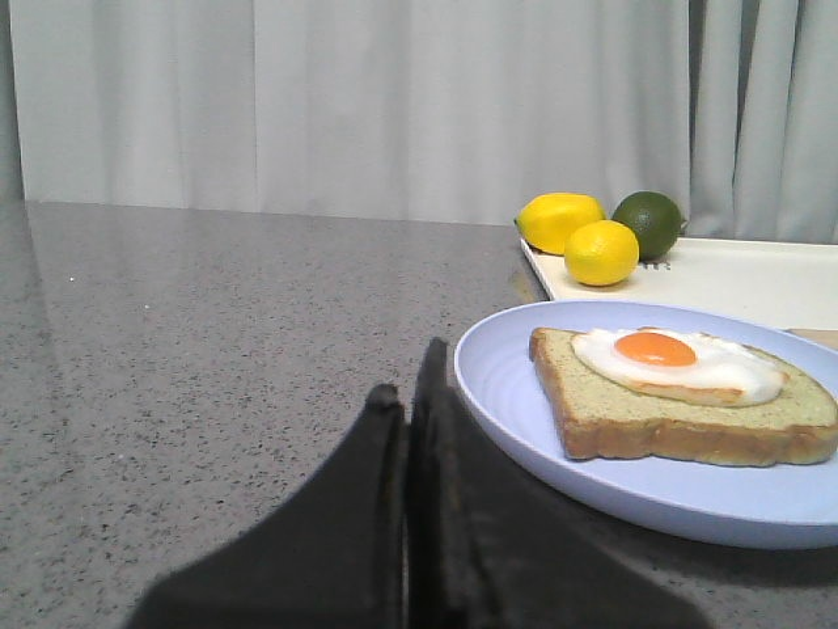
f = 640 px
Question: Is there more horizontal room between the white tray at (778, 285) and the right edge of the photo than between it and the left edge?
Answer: no

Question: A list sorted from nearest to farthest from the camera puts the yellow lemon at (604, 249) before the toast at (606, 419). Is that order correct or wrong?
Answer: wrong

